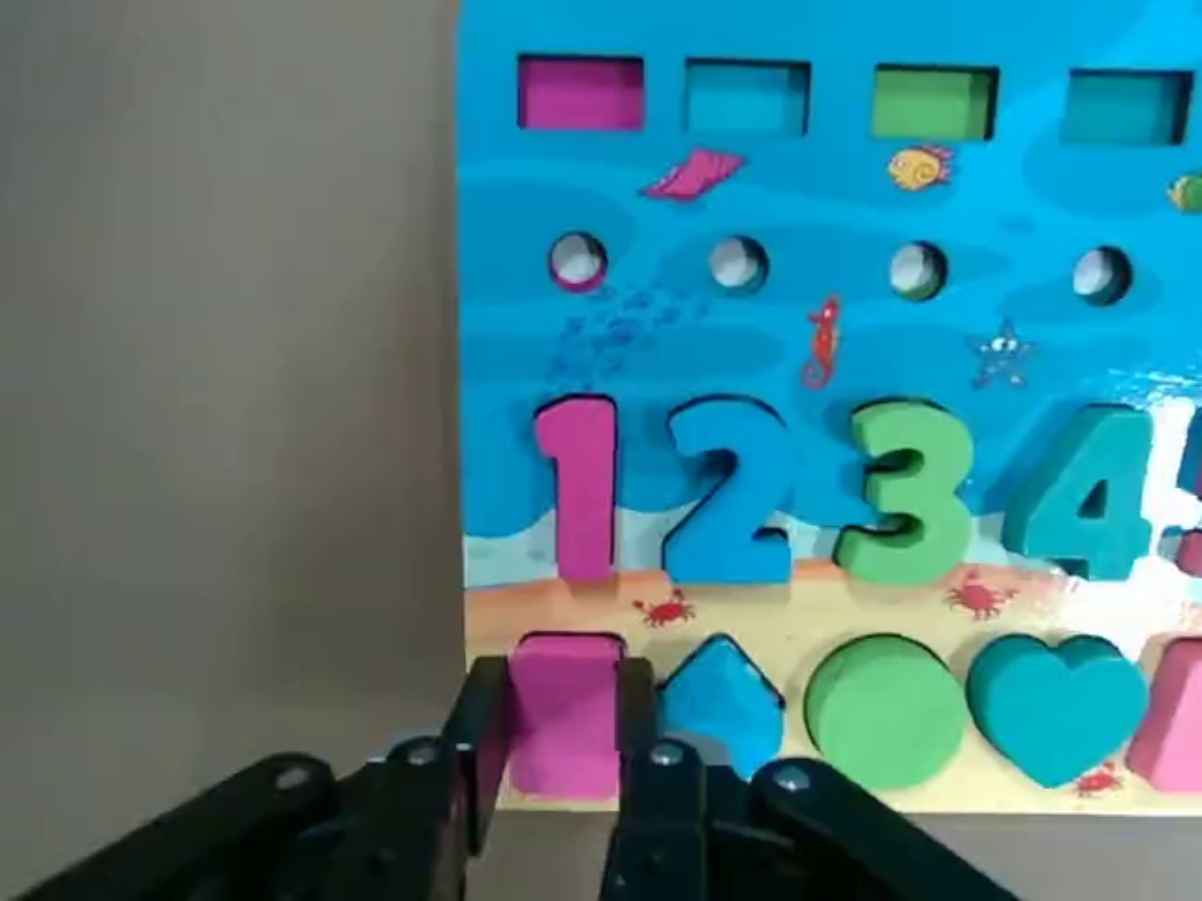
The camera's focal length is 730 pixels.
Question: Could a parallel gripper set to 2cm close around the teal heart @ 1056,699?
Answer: no

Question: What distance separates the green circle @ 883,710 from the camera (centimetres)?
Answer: 15.8cm

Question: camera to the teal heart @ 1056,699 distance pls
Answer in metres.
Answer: 0.157m

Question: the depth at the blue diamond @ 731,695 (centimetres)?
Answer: 15.8cm

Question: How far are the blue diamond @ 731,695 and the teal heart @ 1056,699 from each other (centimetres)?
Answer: 7.1cm

